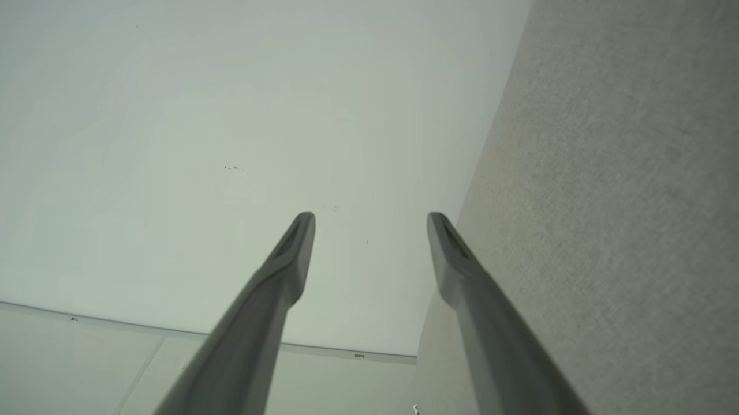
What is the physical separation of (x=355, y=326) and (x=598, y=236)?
0.959 meters

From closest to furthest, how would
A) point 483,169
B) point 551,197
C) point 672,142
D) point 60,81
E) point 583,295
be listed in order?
1. point 672,142
2. point 583,295
3. point 551,197
4. point 483,169
5. point 60,81

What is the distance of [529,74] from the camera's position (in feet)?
0.939

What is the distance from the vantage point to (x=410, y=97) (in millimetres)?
540

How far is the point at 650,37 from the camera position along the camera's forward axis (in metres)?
0.150

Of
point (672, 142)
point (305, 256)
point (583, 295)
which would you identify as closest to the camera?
point (305, 256)

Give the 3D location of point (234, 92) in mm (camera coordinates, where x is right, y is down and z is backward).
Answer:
(-268, -226, -560)

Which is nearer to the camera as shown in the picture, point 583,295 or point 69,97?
point 583,295

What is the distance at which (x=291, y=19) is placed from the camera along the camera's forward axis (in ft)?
1.578

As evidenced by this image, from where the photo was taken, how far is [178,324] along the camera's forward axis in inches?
43.81

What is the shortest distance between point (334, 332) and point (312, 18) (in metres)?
0.989

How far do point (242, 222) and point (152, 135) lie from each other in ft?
0.947

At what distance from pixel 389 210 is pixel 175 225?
0.610 meters

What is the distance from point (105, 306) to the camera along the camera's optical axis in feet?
3.544

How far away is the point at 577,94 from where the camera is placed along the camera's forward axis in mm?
208

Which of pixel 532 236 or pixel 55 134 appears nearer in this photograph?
pixel 532 236

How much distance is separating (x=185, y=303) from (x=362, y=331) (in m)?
0.658

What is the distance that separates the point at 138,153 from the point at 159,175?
68 mm

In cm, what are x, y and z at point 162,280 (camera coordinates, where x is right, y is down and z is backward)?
(-70.3, 26.4, -94.2)

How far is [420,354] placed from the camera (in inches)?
25.56

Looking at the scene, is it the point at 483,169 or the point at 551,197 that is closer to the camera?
the point at 551,197

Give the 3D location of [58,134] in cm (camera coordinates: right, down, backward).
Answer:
(-75.2, -17.1, -64.0)

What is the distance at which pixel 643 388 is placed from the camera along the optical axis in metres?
0.139
